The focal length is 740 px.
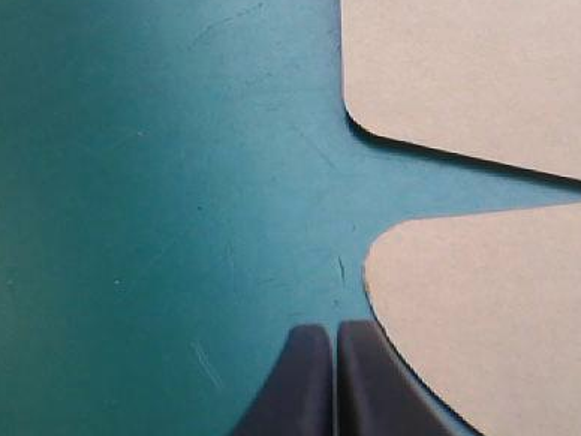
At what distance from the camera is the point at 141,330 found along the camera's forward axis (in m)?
0.253

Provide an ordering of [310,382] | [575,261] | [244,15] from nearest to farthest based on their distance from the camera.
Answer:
[310,382] < [575,261] < [244,15]

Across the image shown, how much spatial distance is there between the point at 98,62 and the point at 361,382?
0.248 meters

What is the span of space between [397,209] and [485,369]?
0.063 m

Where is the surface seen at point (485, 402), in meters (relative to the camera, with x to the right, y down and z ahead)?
(0.059, 0.056, 0.226)

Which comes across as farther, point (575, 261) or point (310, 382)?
point (575, 261)

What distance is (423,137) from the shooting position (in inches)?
10.74

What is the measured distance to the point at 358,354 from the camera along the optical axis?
10.3cm

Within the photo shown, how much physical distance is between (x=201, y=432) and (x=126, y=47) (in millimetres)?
164

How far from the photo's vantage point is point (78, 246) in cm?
27.1

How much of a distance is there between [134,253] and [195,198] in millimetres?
29

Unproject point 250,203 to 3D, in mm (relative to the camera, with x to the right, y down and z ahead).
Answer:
(-14, -6, 270)

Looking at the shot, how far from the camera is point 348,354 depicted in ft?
0.339

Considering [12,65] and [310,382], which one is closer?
[310,382]

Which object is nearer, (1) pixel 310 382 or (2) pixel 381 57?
(1) pixel 310 382

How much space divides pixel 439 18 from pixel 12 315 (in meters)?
0.197

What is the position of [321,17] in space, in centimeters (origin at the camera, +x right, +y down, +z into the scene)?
(1.3, -8.5, 30.9)

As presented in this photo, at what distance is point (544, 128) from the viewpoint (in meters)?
0.268

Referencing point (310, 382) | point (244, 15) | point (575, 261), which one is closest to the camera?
point (310, 382)

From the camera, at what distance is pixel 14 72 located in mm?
314

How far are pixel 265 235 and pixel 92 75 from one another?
0.352 ft

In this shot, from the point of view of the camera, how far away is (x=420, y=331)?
0.784 ft

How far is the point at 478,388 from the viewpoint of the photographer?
0.750 ft
